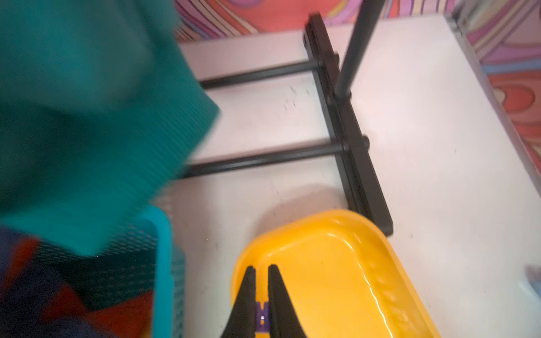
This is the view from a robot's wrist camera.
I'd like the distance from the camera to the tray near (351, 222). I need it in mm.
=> Estimated at 209 millimetres.
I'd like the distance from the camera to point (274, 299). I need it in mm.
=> Estimated at 70 millimetres.
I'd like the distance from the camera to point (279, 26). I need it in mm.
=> Estimated at 440 millimetres.
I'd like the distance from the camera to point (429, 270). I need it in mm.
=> Estimated at 230 millimetres.
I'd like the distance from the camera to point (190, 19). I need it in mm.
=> Estimated at 436 millimetres.
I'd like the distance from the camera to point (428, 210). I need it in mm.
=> Estimated at 255 millimetres.
